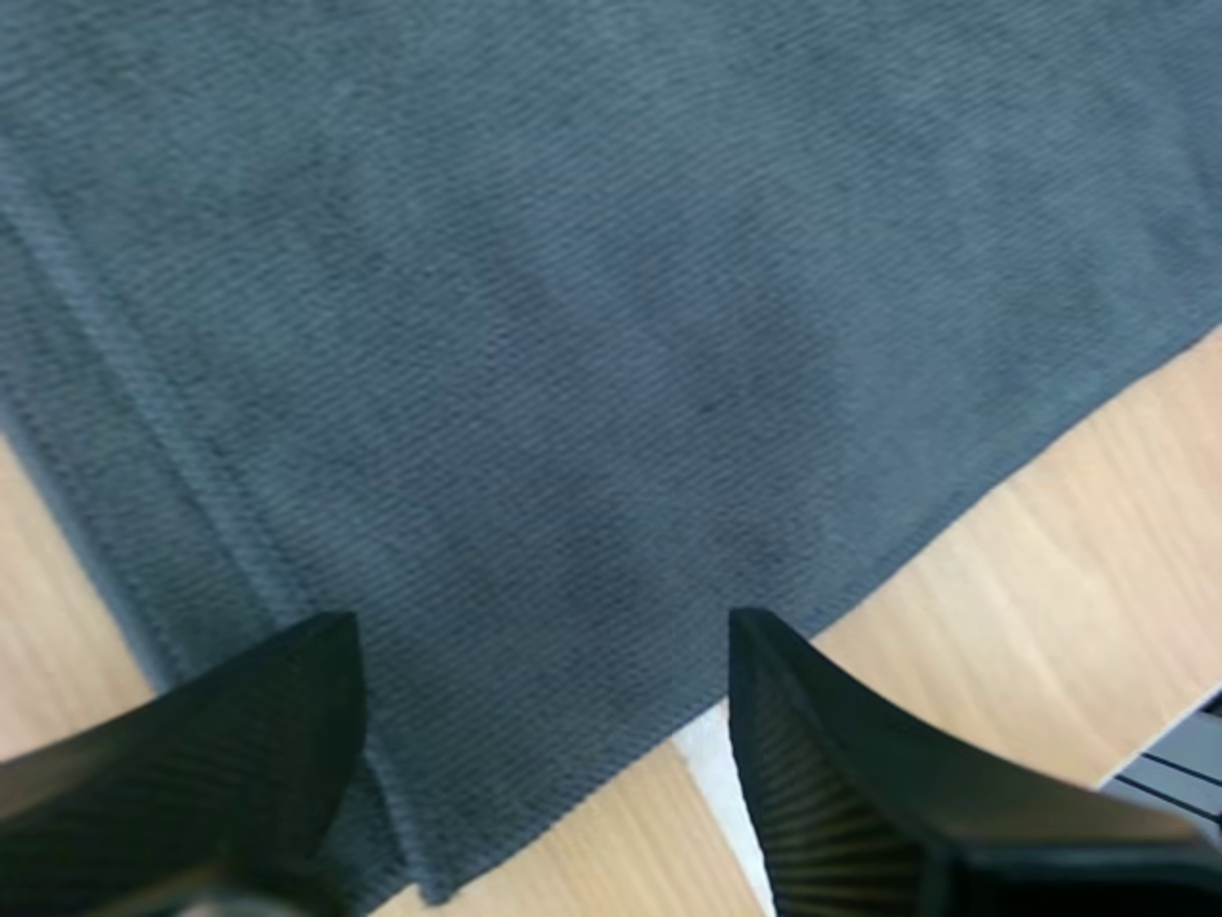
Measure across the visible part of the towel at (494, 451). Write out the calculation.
Actual size ≈ 19.6 cm
Edges: (25, 451), (1037, 451)
Size in the image = 1037 - 25 = 1012 px
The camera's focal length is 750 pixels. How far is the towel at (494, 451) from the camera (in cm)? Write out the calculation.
Depth = focal length * actual size / size in the image = 750 * 19.6 / 1012 = 14.5 cm
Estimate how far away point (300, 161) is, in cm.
12.7
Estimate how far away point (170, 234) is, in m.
0.122
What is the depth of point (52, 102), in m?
0.118
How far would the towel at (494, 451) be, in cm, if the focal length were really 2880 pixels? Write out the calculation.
Depth = focal length * actual size / size in the image = 2880 * 19.6 / 1012 = 55.8 cm
